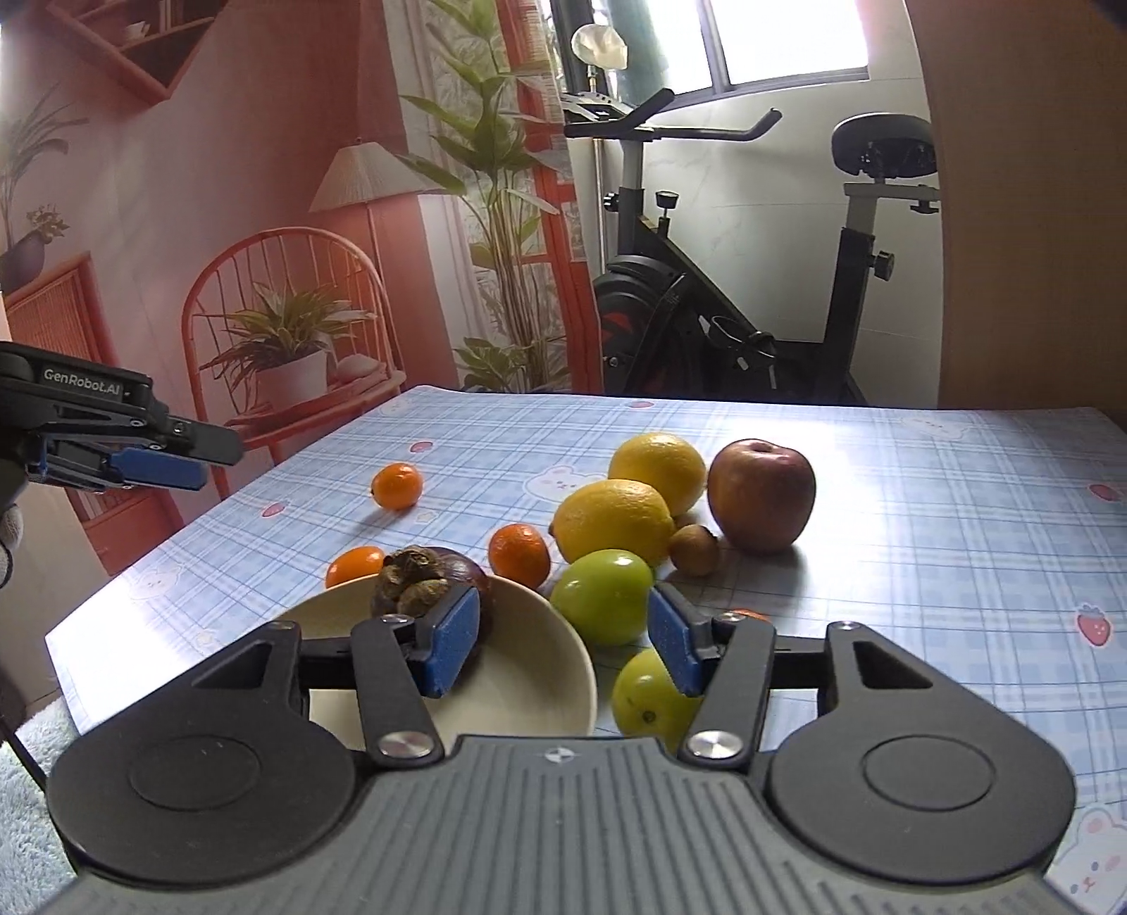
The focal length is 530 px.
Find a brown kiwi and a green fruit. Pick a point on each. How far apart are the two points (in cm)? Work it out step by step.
Brown kiwi: pixel (695, 550), depth ≈ 26.8 cm
Green fruit: pixel (603, 595), depth ≈ 23.0 cm
Gap across the image ≈ 5.4 cm
Depth gap = 26.8 - 23.0 = 3.8 cm
Distance = √(gap across the image² + depth gap²) = √(5.4² + 3.8²) = 6.6 cm
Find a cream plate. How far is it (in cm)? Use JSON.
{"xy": [534, 676], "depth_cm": 22.5}
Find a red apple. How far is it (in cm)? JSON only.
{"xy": [761, 492], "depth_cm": 26.0}
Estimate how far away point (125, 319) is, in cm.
65.9
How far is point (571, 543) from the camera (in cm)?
27.9
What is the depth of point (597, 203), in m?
1.389
